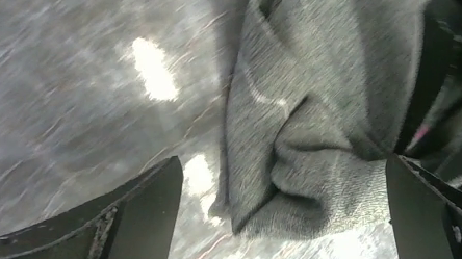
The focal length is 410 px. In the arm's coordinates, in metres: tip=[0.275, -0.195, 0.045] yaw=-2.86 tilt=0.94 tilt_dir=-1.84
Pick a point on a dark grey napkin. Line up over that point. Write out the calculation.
Dark grey napkin: at (325, 75)
Where the gripper would land: (239, 151)
Gap right in the picture: about 0.047 m
Gap up in the picture: about 0.031 m
Picture right, in the arm's axes = (cos(yaw), sin(yaw)) = (cos(-2.86), sin(-2.86)) = (-0.961, -0.278)
Picture up, in the arm's axes = (-sin(yaw), cos(yaw)) = (0.278, -0.961)
Move = gap right * picture right + gap up * picture up = 0.047 * (-0.961, -0.278) + 0.031 * (0.278, -0.961) = (-0.037, -0.043) m
Goal = tip + move = (0.275, -0.195) + (-0.037, -0.043) = (0.238, -0.238) m
Length of the move = sqrt((-0.037)^2 + (-0.043)^2) = 0.057 m
Lined up to begin with (within 0.02 m)? 0.057 >= 0.02, so no
